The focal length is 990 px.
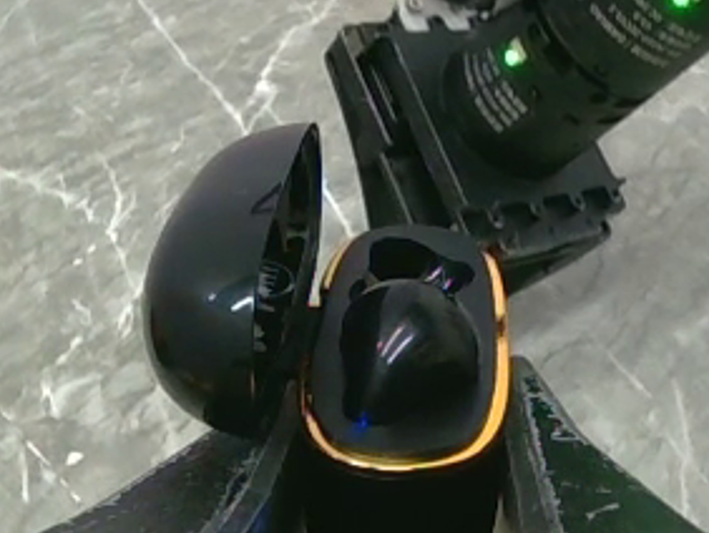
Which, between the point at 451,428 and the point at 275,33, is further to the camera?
the point at 275,33

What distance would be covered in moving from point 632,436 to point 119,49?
16.71 inches

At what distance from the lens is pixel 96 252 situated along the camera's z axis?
0.482 meters

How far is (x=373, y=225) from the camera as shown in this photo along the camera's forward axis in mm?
387

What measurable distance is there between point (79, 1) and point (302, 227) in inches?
24.91

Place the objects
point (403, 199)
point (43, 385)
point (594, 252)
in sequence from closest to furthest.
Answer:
point (403, 199), point (43, 385), point (594, 252)

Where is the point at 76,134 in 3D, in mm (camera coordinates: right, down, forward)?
(-153, -74, 567)

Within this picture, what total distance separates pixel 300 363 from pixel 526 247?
9.07 inches

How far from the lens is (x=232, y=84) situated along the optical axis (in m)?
0.603

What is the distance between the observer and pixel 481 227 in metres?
0.328

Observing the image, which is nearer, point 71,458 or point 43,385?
point 71,458

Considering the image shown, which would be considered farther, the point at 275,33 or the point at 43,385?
the point at 275,33

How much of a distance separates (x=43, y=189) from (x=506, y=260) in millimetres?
287

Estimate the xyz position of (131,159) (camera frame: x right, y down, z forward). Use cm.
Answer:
(-11.8, -5.7, 54.4)

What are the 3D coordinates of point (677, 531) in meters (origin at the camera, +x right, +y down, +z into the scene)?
(0.027, 0.022, 0.080)

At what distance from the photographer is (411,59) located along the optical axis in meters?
0.341

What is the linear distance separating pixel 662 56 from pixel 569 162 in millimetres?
64

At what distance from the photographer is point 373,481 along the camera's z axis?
3.99 inches

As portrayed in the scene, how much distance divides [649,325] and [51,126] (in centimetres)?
35.2

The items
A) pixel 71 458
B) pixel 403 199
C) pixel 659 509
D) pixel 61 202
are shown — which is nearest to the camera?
pixel 659 509

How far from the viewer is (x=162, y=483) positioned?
0.315 ft

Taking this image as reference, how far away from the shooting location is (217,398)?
0.324ft

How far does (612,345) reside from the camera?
41.3 cm
